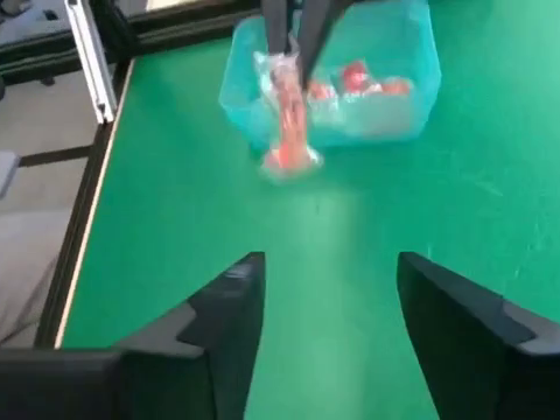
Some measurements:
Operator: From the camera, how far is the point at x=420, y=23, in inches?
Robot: about 13.3 in
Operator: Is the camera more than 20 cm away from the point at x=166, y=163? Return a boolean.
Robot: true
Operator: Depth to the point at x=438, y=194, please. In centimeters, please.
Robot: about 30.5 cm
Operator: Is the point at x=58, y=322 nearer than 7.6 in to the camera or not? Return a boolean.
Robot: false
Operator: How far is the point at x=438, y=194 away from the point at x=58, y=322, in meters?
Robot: about 0.335 m
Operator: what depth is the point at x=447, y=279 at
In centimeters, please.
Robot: about 8.5 cm
